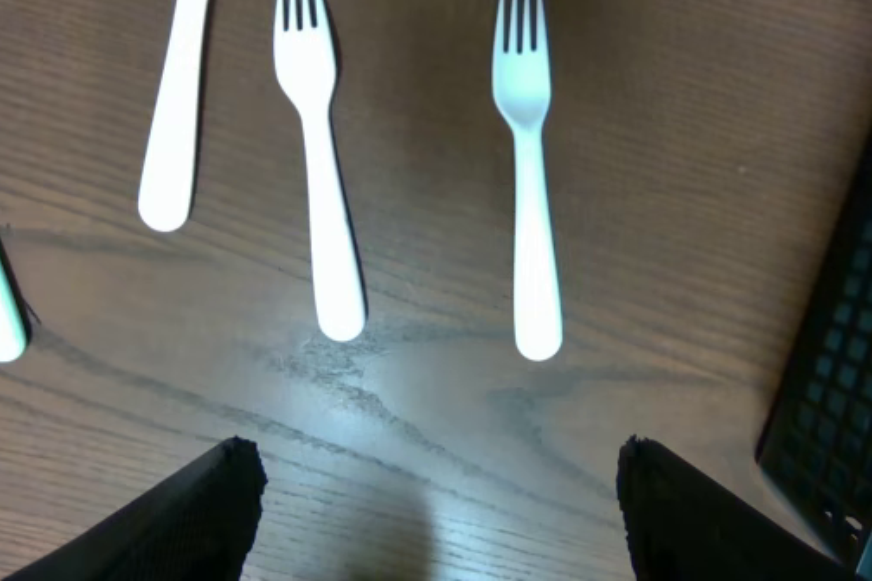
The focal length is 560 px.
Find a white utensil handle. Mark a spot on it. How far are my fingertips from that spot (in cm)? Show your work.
Where the fingertips would meet: at (430, 469), depth ~ 9.5 cm
White utensil handle: at (537, 267), depth ~ 25.9 cm
Ahead = object depth - fingertip depth = 25.9 - 9.5 = 16.4 cm
Right of the fingertips ~ 4.8 cm
Down from the fingertips ~ -3.6 cm
Total distance = sqrt(ahead**2 + right**2 + down**2) = sqrt(16.4**2 + 4.8**2 + (-3.6)**2) = 17.5 cm
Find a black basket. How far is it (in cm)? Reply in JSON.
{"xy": [871, 457], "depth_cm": 20.5}
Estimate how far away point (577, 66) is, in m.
0.249
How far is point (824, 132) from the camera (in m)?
0.254
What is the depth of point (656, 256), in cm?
26.1
